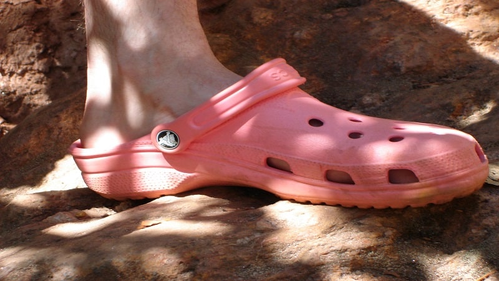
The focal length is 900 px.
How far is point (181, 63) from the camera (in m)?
0.665
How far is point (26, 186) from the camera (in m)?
0.787
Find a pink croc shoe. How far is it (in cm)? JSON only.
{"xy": [288, 152], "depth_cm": 61.4}
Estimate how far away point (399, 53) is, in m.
0.850
